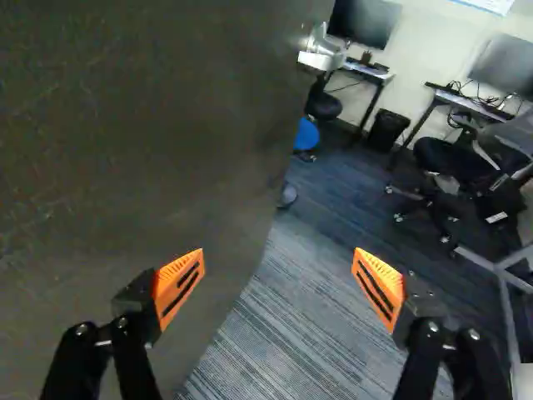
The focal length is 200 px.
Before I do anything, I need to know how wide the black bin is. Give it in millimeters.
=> around 313 millimetres
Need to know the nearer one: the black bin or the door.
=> the door
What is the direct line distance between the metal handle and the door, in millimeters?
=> around 344 millimetres
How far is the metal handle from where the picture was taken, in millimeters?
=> around 349 millimetres
